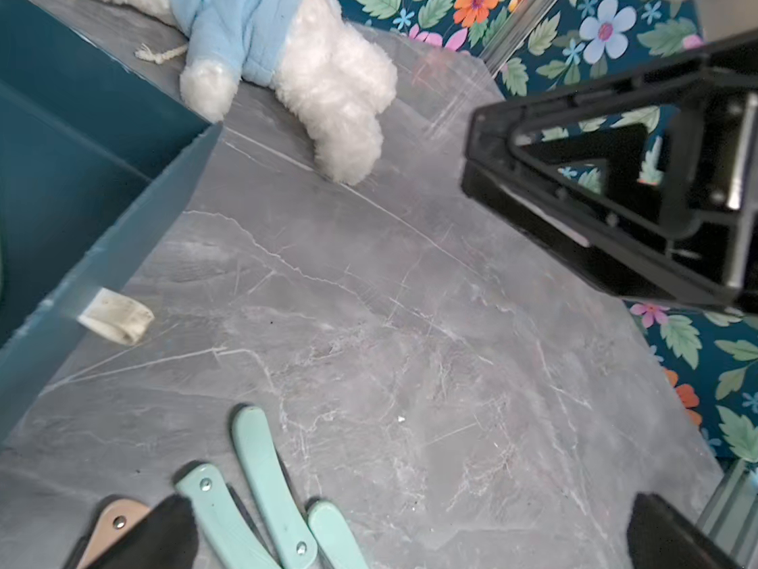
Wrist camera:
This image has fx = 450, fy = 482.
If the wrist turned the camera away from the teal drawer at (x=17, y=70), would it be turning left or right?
Right
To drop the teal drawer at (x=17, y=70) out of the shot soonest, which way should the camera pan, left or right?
Right
